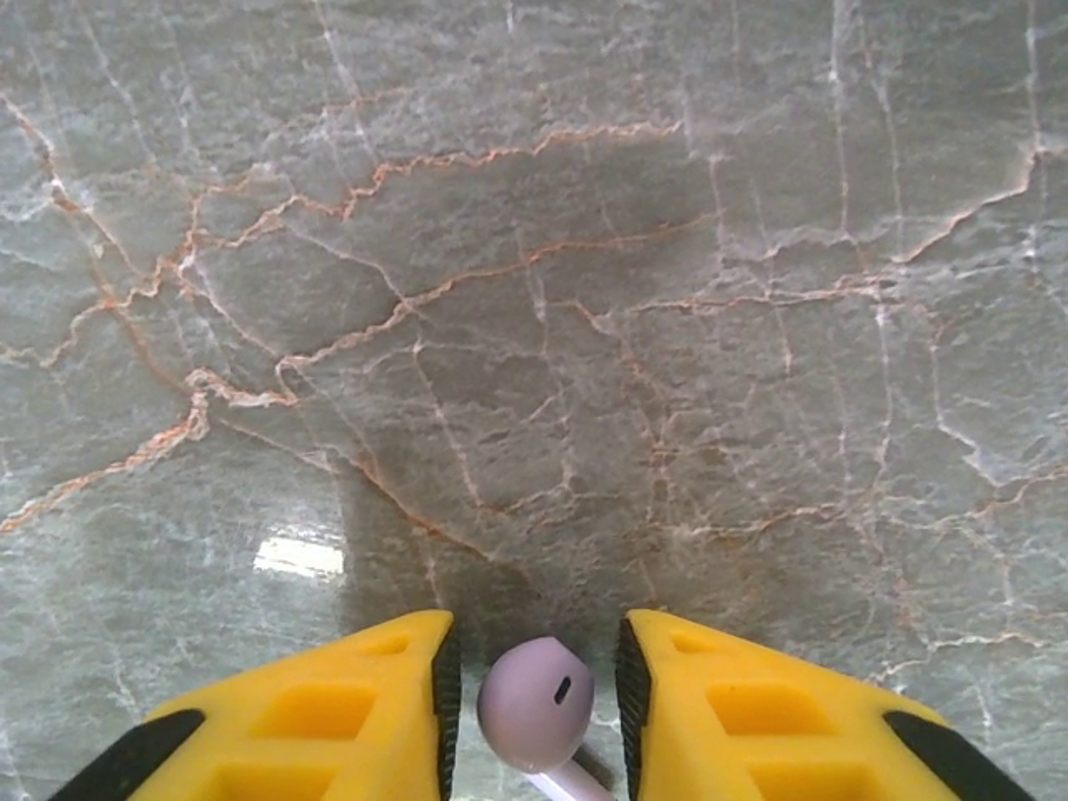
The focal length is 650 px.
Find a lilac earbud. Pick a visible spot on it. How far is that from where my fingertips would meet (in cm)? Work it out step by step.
Where the fingertips would meet: at (543, 640), depth ~ 9.3 cm
Lilac earbud: at (536, 701), depth ~ 8.5 cm
Ahead = object depth - fingertip depth = 8.5 - 9.3 = -0.8 cm
Right of the fingertips ~ -0.1 cm
Down from the fingertips ~ 0.5 cm
Straight-line distance = sqrt(ahead**2 + right**2 + down**2) = sqrt((-0.8)**2 + (-0.1)**2 + 0.5**2) = 0.9 cm
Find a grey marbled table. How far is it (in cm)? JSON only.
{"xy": [553, 286], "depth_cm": 8.1}
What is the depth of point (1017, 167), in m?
0.076
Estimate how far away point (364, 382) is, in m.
0.085
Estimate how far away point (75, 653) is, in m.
0.096
